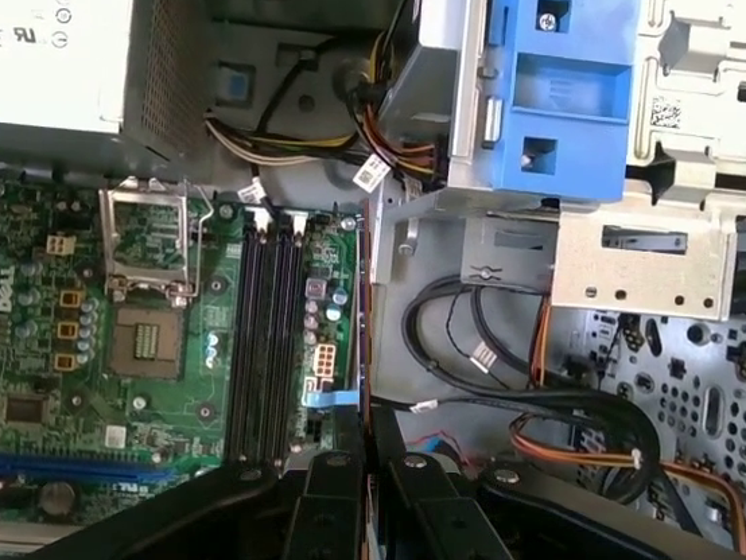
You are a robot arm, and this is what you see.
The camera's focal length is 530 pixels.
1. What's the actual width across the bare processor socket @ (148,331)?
3.9 cm.
